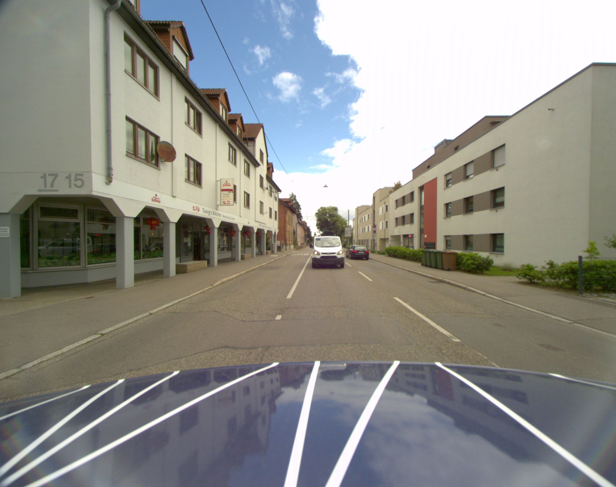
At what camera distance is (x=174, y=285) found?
371 inches

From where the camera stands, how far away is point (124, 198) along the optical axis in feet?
26.5

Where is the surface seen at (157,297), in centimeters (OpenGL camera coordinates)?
(-472, -171, -761)

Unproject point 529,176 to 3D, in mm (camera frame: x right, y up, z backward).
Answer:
(12675, 3840, -12856)

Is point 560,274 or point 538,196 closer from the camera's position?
point 560,274

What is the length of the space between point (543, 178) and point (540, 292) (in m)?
8.43

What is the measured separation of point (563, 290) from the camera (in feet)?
23.2

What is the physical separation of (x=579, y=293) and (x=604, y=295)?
3.81 ft

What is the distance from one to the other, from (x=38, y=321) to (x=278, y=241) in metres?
34.1

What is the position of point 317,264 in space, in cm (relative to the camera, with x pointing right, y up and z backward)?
(55, -123, -1366)

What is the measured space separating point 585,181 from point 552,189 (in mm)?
1464

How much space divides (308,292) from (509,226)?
47.5 ft

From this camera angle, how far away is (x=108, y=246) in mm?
13806

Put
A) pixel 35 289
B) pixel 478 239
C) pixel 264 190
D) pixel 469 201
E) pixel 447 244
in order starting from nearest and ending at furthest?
pixel 35 289 < pixel 478 239 < pixel 469 201 < pixel 447 244 < pixel 264 190

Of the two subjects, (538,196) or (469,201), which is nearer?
(538,196)

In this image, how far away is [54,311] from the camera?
622 centimetres

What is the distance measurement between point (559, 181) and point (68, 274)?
21949mm

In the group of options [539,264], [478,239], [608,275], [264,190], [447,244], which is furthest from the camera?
[264,190]

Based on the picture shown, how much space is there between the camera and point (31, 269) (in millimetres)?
8611

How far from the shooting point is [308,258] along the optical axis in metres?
24.1

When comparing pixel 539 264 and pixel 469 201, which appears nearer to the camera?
pixel 539 264

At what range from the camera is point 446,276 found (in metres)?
11.1

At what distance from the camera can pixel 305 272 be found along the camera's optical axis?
13.0 metres
